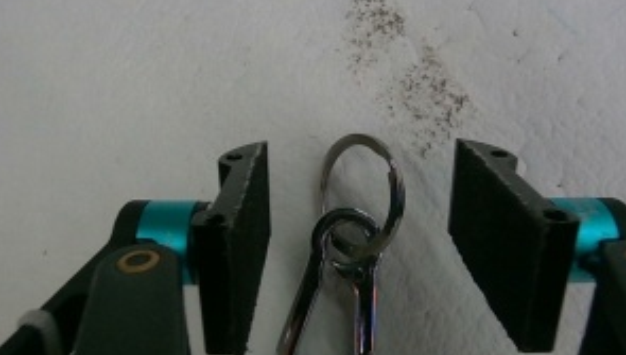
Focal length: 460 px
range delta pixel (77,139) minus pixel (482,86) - 0.9 in
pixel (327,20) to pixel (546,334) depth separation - 2.4 in
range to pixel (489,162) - 3.2 in
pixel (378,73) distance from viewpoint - 5.0 in
